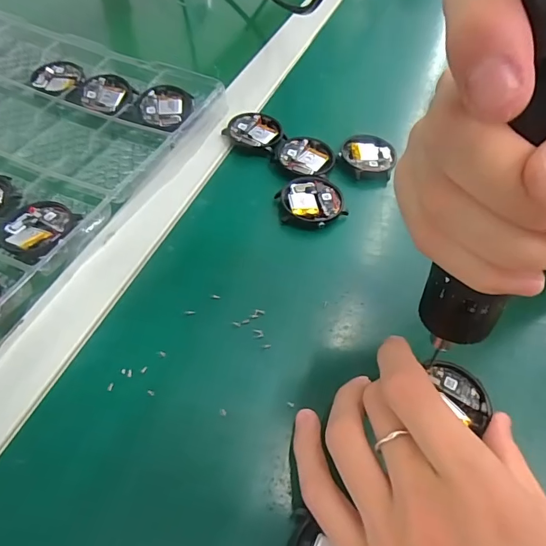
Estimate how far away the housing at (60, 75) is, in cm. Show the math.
Edges: (32, 87), (82, 68)
Real span ≈ 4.7 cm
Span in pixels = √((82 - 32)² + (87 - 68)²) = 53 px
Focal length ≈ 410 px
Depth = focal length × real span / span in pixels = 410 × 4.7 / 53 = 36.4 cm
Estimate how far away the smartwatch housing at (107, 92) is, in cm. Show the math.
Edges: (81, 92), (134, 92)
Real span ≈ 4.6 cm
Span in pixels = 134 - 81 = 53 px
Depth = focal length × real span / span in pixels = 410 × 4.6 / 53 = 35.6 cm
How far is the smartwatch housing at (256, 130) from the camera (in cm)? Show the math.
Edges: (230, 120), (282, 137)
Real span ≈ 4.6 cm
Span in pixels = √((282 - 230)² + (137 - 120)²) = 55 px
Depth = focal length × real span / span in pixels = 410 × 4.6 / 55 = 34.3 cm
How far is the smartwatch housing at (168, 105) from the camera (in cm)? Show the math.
Edges: (137, 108), (193, 108)
Real span ≈ 4.6 cm
Span in pixels = 193 - 137 = 56 px
Depth = focal length × real span / span in pixels = 410 × 4.6 / 56 = 33.7 cm
